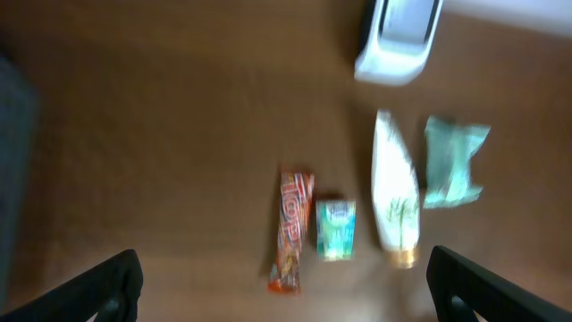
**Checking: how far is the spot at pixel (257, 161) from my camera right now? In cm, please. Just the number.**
40.7

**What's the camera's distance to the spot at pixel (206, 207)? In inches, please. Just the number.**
15.5

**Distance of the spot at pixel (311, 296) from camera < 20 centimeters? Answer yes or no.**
no

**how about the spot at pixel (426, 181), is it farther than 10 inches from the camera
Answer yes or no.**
yes

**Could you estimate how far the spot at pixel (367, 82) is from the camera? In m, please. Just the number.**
0.434

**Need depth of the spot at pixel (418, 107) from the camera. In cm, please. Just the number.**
44.8

